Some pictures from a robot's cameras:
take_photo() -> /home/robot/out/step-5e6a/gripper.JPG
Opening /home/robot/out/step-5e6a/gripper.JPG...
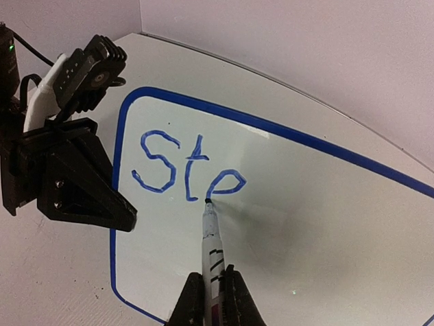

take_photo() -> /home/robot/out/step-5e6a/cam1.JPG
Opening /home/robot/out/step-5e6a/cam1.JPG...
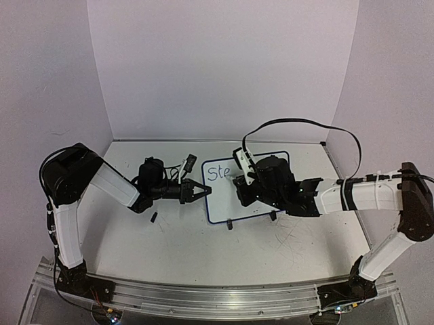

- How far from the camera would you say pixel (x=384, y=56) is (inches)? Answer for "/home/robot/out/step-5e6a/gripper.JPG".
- 13.9 inches
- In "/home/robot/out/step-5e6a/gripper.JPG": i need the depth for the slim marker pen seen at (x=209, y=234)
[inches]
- 4.4 inches
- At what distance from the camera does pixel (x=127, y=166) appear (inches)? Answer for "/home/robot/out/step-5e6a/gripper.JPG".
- 5.8 inches
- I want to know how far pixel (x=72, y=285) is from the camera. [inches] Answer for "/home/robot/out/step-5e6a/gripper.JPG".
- 8.7 inches
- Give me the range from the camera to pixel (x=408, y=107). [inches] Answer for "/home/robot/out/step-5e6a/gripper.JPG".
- 14.8 inches
